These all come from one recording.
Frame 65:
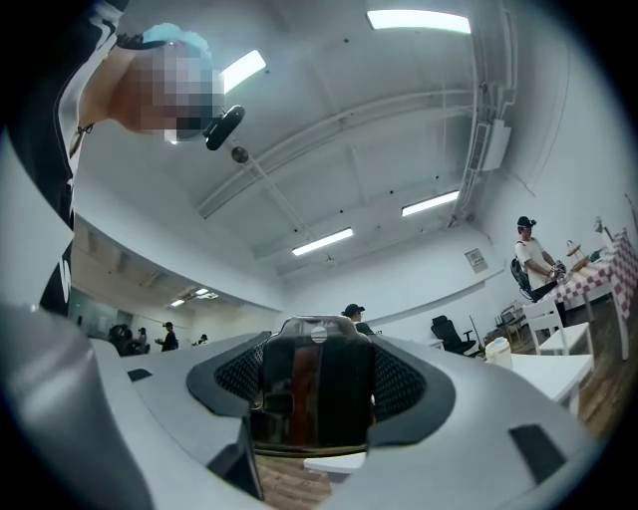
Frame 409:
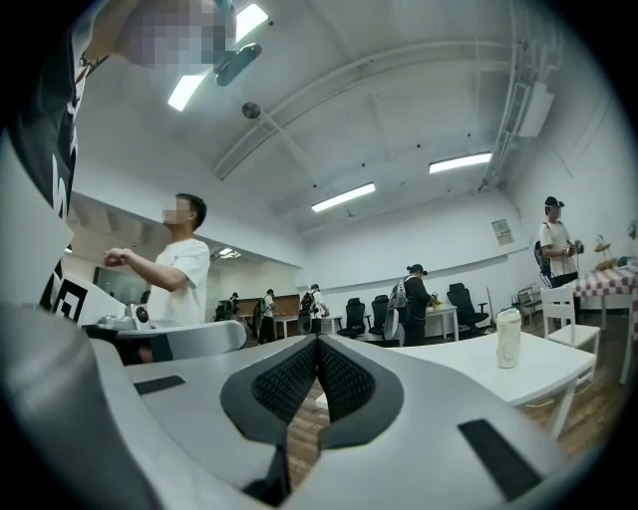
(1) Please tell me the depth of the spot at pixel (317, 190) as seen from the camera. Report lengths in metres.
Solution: 2.97
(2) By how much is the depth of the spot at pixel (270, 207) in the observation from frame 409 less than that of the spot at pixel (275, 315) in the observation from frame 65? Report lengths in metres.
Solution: 0.64
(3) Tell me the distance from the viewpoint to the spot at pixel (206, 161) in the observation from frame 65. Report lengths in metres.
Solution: 1.66
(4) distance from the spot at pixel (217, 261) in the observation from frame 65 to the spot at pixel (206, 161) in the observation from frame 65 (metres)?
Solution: 1.66
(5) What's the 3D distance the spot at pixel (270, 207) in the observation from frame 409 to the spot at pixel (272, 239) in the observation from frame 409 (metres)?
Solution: 0.77
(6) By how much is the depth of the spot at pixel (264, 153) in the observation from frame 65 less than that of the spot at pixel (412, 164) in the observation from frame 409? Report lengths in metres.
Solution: 0.53
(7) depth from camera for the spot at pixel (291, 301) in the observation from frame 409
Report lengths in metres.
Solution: 4.26
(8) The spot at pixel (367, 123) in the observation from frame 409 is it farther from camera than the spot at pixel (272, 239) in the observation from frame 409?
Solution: no
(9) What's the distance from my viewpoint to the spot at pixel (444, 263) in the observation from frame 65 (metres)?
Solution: 2.82
